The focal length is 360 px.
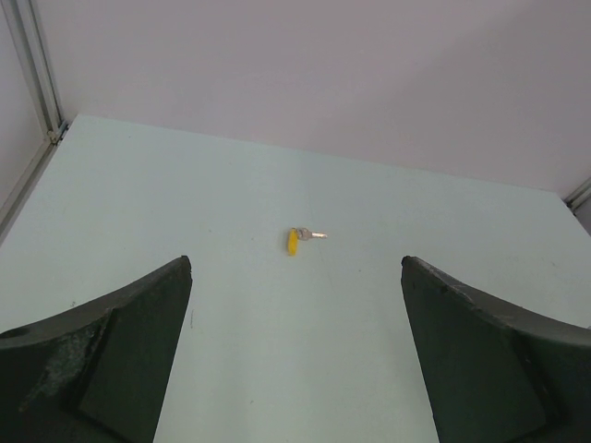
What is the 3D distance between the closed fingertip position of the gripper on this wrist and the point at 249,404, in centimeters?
31.6

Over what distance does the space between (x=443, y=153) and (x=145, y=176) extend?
23.50 inches

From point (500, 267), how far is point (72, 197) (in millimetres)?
724

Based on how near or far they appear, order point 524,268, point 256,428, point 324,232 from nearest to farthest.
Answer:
point 256,428, point 324,232, point 524,268

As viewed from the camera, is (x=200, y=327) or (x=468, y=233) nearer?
(x=200, y=327)

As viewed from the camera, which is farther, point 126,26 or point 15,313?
point 126,26

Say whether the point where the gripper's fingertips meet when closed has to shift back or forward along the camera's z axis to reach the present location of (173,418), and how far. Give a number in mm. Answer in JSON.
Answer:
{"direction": "forward", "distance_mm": 221}

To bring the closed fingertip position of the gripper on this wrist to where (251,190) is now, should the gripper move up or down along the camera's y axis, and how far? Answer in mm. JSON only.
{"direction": "up", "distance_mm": 76}

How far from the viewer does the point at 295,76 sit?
0.614 meters

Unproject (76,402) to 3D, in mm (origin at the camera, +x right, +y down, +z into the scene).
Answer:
(-46, 37, 74)

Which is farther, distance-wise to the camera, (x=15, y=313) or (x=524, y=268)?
(x=524, y=268)

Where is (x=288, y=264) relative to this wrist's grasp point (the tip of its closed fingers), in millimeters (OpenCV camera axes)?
(-13, 42, 390)

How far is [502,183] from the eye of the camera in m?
0.863

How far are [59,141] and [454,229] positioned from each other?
726mm

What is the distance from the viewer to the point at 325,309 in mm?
507

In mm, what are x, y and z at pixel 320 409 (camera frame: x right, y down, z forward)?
(26, 216, 419)

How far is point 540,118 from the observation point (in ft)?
2.384

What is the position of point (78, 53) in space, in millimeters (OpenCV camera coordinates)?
(-340, -265, 553)

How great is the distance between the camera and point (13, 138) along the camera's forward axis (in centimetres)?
49.5

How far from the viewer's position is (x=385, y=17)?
55.4 centimetres

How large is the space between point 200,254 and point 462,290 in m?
0.444

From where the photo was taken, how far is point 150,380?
0.358 feet

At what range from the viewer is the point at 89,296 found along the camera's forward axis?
0.424 m

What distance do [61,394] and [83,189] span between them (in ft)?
1.741

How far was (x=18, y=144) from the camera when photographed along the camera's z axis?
50.6 centimetres

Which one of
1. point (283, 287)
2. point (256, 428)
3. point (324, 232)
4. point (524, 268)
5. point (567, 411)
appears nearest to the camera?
point (567, 411)

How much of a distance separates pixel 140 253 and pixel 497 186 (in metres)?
0.785
